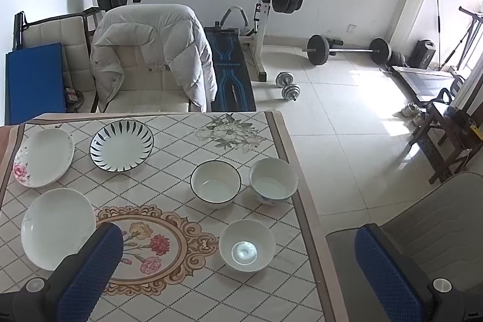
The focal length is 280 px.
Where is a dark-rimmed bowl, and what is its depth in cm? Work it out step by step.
Pixel: (215, 184)
Edges: (195, 168), (236, 195)
Apparent size = √((236 − 195)² + (195 − 168)²) = 49 px
True size ≈ 12.1 cm
Depth = focal length × true size / apparent size = 280 × 12.1 / 49 = 69.1 cm
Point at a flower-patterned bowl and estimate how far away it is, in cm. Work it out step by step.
Pixel: (274, 180)
Edges: (250, 183), (296, 175)
Apparent size = √((296 − 250)² + (183 − 175)²) = 47 px
True size ≈ 12.4 cm
Depth = focal length × true size / apparent size = 280 × 12.4 / 47 = 73.9 cm
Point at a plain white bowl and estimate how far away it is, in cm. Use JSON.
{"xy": [247, 245], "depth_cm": 59.3}
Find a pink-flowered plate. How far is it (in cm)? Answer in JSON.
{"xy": [44, 156], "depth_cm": 67.2}
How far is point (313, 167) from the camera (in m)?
1.657
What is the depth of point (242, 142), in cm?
78.4
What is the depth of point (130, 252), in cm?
54.7
